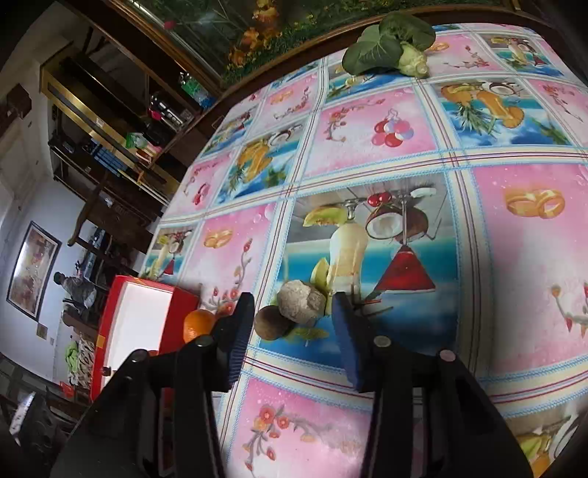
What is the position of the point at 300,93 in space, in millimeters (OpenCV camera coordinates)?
(16, -256, 328)

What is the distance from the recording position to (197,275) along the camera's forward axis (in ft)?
0.762

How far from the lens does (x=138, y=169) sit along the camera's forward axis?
5.633 feet

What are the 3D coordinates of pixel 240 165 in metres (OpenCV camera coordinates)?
(-0.073, -0.110, 0.305)

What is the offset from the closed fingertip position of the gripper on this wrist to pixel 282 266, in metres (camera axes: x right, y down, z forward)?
(-0.008, -0.019, 0.039)

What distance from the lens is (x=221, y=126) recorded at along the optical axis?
47.8 centimetres

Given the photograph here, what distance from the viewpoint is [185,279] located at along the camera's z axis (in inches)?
9.64

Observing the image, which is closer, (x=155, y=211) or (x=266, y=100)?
(x=266, y=100)

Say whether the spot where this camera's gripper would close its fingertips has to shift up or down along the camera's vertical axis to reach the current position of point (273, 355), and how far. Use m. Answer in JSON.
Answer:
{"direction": "down", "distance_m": 0.037}

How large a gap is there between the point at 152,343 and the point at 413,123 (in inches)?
14.05

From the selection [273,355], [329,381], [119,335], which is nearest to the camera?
[329,381]

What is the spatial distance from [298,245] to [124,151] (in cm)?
228.2

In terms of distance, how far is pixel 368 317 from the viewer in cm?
11.4

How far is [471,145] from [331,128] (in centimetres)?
14.8

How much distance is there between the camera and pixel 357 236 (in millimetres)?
143

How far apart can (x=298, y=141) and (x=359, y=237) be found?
0.158 metres

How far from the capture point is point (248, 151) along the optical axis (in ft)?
1.038

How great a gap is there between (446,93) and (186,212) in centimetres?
38.9

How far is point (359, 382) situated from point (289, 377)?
70 millimetres

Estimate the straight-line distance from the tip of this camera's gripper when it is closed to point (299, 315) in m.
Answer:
0.009

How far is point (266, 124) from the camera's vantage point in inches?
13.09

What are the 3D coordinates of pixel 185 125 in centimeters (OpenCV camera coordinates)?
(-74.7, -81.8, 130.9)

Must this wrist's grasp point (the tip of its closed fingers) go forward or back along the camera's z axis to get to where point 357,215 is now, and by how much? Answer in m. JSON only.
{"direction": "forward", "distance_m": 0.021}

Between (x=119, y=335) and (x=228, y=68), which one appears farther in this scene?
(x=228, y=68)

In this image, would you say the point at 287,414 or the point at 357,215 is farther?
the point at 357,215

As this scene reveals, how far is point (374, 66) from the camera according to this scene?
0.220 metres

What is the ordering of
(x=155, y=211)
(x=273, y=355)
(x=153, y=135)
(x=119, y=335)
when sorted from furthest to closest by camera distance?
(x=155, y=211)
(x=153, y=135)
(x=119, y=335)
(x=273, y=355)
